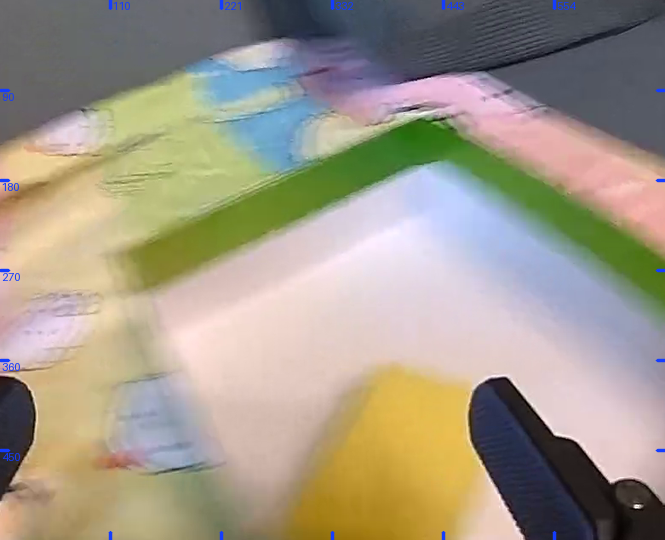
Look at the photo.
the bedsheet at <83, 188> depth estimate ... 47.4 cm
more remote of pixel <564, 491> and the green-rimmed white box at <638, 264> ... the green-rimmed white box at <638, 264>
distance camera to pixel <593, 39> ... 61.8 cm
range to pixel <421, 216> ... 35.3 cm
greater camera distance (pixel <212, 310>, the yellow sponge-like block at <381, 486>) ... pixel <212, 310>
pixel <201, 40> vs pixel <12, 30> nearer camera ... pixel <12, 30>
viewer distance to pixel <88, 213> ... 44.0 cm
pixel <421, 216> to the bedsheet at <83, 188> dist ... 33.4 cm
